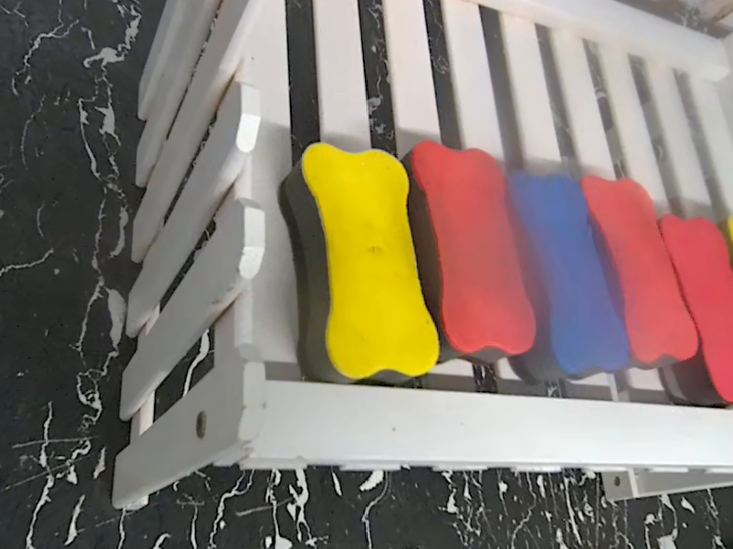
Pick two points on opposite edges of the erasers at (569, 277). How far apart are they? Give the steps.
True span ≈ 7.1 cm
Edge pixels: (557, 174), (581, 377)
Span in pixels = sqrt((581 - 557)^2 + (377 - 174)^2) = 204 px
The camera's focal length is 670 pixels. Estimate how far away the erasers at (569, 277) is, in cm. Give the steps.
Distance = focal length * true span / span in pixels = 670 * 7.1 / 204 = 23.3 cm
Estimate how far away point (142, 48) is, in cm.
38.0
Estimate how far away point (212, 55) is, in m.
0.216
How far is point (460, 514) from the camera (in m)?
0.352
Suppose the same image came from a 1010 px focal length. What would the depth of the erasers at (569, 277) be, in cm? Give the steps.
Distance = focal length * true span / span in pixels = 1010 * 7.1 / 204 = 35.2 cm
